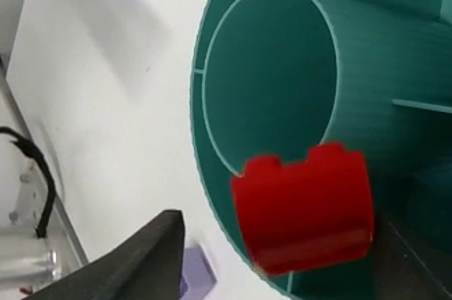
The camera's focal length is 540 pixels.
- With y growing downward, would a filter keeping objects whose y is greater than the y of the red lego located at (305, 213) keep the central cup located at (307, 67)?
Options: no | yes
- no
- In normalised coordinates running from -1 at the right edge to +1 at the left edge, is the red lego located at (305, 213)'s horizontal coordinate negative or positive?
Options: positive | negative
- negative
